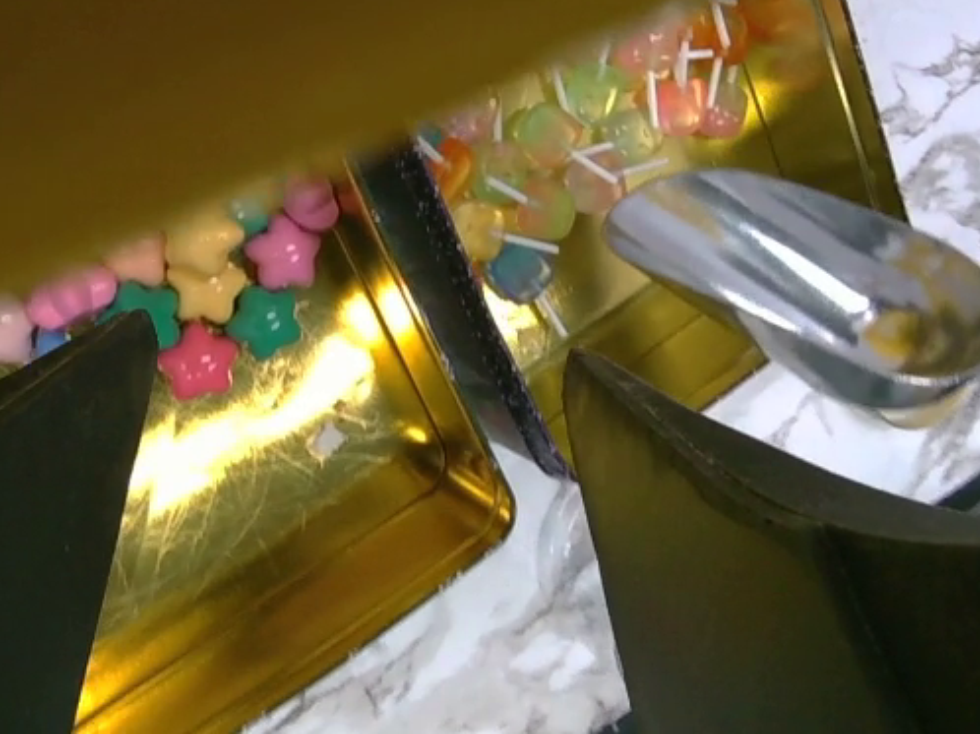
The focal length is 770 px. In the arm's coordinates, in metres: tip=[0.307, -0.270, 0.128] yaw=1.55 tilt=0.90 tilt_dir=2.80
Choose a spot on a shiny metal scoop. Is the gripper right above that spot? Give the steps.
Shiny metal scoop: at (882, 315)
Going straight down, the gripper lands at: (250, 322)
Gap right in the image ≈ 0.162 m
Gap up in the image ≈ 0.002 m
Image right, in the arm's axes = (cos(yaw), sin(yaw)) = (cos(1.55), sin(1.55)) = (0.021, 1.000)
Image up, in the arm's axes = (-sin(yaw), cos(yaw)) = (-1.000, 0.021)
Move = gap right * image right + gap up * image up = 0.162 * (0.021, 1.000) + 0.002 * (-1.000, 0.021) = (0.001, 0.162) m
New position = tip + move = (0.307, -0.270) + (0.001, 0.162) = (0.308, -0.108) m
Distance to move = sqrt(0.001^2 + 0.162^2) = 0.162 m
Lined up (within 0.02 m)? 0.162 >= 0.02, so no
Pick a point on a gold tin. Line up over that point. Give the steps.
Gold tin: at (302, 508)
Going straight down, the gripper lands at: (250, 322)
Gap right in the image ≈ 0.018 m
Gap up in the image ≈ -0.065 m
Image right, in the arm's axes = (cos(yaw), sin(yaw)) = (cos(1.55), sin(1.55)) = (0.021, 1.000)
Image up, in the arm's axes = (-sin(yaw), cos(yaw)) = (-1.000, 0.021)
Move = gap right * image right + gap up * image up = 0.018 * (0.021, 1.000) + (-0.065) * (-1.000, 0.021) = (0.065, 0.017) m
New position = tip + move = (0.307, -0.270) + (0.065, 0.017) = (0.372, -0.253) m
Distance to move = sqrt(0.065^2 + 0.017^2) = 0.067 m
Already lined up (within 0.02 m)? 0.067 >= 0.02, so no
